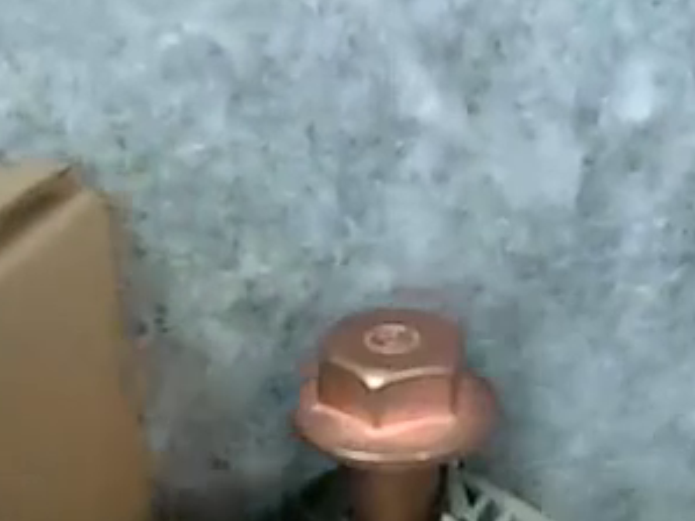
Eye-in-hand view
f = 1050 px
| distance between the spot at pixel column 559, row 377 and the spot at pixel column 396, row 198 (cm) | 2.8 |
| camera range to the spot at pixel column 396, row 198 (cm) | 11.5 |
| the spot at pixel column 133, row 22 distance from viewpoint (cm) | 11.2 |
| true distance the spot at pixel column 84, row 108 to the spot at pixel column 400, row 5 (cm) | 3.6 |
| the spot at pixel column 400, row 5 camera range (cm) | 10.8 |
